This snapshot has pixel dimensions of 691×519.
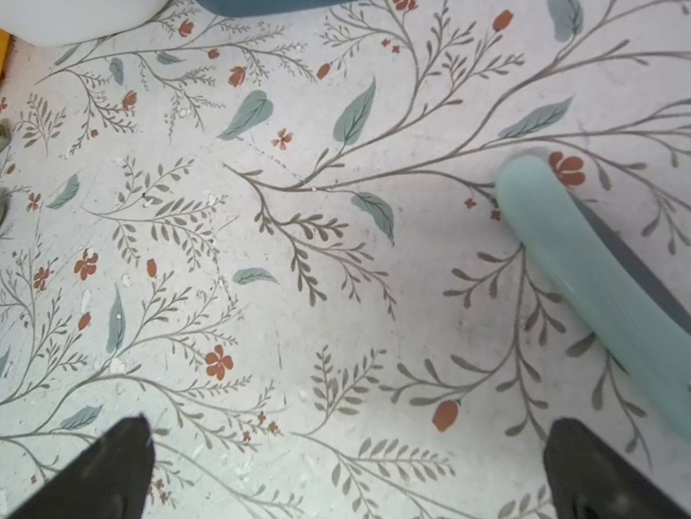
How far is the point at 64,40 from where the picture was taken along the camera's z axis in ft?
0.864

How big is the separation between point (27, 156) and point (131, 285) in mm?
136

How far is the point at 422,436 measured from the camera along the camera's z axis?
162 mm

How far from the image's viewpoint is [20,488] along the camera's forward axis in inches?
9.08

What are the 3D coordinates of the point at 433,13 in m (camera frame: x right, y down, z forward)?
(0.041, -0.107, 0.183)

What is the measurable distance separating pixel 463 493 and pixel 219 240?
0.144 metres

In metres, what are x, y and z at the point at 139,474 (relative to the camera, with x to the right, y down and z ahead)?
(-0.045, 0.043, 0.098)

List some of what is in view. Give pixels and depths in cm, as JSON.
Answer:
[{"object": "lone mint knife", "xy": [615, 295], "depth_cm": 13.9}]

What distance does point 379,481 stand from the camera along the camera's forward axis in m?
0.166

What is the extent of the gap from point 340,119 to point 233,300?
9.4cm

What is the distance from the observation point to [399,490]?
16.3 cm

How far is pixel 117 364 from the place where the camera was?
0.220m

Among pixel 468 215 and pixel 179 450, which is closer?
pixel 468 215

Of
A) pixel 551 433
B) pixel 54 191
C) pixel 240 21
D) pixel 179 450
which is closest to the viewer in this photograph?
pixel 551 433

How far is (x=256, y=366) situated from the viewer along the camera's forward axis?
0.627 ft

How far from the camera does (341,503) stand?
170 millimetres

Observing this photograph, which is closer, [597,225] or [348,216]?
[597,225]

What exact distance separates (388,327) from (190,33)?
0.200 metres
